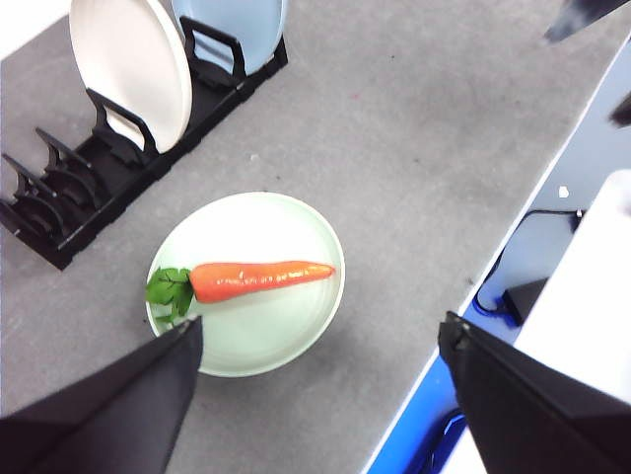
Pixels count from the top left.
Query: Which way should the gripper drift, right or left, to steer clear of the carrot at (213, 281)?
Result: right
Query: Which way should the gripper drift, right or left, to steer clear of the carrot?
Result: right
